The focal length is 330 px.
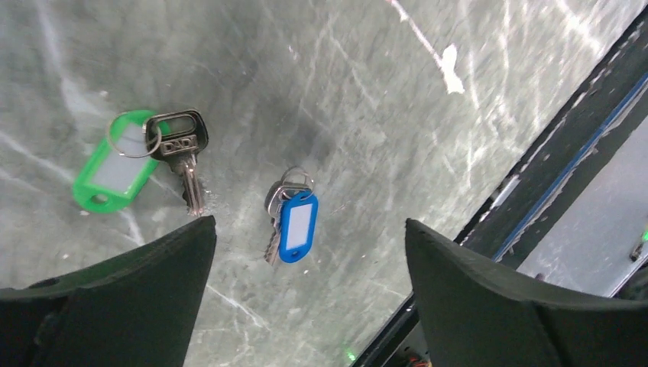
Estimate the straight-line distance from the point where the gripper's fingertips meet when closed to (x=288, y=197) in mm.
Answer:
34

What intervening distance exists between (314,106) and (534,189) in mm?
242

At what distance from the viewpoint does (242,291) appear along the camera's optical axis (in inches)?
7.81

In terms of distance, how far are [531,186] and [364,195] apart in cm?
18.3

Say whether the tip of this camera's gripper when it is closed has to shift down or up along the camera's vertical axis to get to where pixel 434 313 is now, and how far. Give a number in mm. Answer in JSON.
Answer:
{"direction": "down", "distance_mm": 25}

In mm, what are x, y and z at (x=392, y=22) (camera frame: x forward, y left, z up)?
(161, -34, 80)

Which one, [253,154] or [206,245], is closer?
[206,245]

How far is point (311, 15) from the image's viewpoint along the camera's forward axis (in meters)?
0.142

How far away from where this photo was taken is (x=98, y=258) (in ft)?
0.492

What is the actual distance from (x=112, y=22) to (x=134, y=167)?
5.4cm

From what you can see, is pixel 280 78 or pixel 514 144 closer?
pixel 280 78

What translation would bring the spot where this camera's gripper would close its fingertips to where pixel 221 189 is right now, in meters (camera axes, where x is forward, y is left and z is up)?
(0.012, 0.044, 0.016)

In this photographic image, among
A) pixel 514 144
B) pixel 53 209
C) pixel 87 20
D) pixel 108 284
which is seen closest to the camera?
pixel 108 284

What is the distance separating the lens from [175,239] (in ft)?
0.365

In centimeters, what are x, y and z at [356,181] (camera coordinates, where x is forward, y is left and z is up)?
(19.8, -2.0, 0.2)

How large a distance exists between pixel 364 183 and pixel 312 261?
0.198 ft

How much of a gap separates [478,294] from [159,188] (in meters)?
0.133

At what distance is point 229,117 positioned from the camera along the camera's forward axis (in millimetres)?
147

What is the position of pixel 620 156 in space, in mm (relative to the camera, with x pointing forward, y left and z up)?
(339, -309, 30)

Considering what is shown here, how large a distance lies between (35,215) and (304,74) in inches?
4.96

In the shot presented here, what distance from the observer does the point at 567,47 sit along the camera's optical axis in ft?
0.748

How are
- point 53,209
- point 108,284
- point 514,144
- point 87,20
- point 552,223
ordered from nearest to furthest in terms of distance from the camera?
point 108,284 → point 87,20 → point 53,209 → point 514,144 → point 552,223

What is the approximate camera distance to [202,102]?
139 millimetres

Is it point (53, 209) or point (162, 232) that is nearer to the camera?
point (53, 209)

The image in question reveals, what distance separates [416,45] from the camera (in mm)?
173

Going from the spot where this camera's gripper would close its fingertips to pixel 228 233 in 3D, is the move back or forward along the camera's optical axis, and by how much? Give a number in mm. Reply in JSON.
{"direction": "forward", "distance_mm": 25}

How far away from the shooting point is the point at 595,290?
543mm
